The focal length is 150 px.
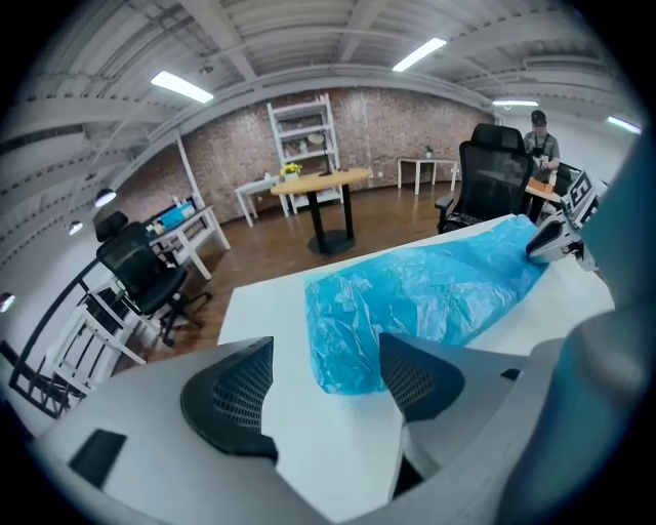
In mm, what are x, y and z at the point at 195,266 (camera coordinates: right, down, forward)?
(-2060, 122, 2039)

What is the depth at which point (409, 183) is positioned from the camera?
3.492 meters

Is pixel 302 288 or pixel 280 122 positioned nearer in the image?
pixel 302 288

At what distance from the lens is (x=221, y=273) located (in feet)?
5.742

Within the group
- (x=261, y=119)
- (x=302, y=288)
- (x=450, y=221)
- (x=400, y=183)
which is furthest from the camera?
(x=400, y=183)

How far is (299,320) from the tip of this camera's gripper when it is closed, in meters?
0.094

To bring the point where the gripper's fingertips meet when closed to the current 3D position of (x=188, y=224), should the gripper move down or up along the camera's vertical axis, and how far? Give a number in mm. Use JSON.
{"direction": "up", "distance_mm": 446}

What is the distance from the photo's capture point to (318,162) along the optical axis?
3.013 meters

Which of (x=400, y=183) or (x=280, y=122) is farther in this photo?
(x=400, y=183)

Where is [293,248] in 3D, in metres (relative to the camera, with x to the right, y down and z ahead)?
(-0.392, -0.124, 1.910)

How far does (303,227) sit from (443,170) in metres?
4.191

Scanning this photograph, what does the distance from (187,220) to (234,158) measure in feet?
7.078

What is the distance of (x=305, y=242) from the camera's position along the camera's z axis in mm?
1974

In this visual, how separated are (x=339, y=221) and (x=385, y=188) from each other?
6.919ft

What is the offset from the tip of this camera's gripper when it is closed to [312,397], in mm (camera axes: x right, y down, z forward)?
(-20, 77, 6)

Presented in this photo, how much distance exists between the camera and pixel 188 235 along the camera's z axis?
108.53 inches

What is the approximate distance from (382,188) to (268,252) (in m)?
3.148

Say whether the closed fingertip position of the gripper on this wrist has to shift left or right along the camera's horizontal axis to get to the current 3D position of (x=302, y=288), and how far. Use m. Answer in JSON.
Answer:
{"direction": "left", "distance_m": 0.042}

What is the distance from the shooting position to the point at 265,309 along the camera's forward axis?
0.701ft

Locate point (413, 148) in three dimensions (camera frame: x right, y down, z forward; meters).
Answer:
(2.154, -2.687, 2.988)

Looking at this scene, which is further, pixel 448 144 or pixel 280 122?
pixel 448 144

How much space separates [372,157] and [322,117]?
4.553 ft

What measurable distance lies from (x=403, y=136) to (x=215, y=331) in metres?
4.748

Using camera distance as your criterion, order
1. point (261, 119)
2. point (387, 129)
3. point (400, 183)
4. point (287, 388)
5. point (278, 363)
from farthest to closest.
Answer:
point (400, 183), point (387, 129), point (261, 119), point (278, 363), point (287, 388)

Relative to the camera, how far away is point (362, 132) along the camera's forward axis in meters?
2.739

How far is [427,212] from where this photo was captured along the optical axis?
2.123m

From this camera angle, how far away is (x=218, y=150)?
2.493m
